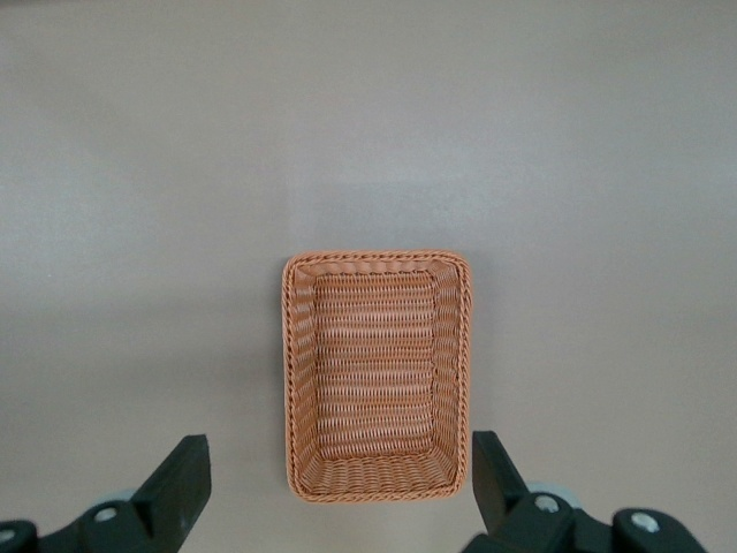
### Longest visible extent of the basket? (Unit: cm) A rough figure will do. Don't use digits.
thirty-four centimetres

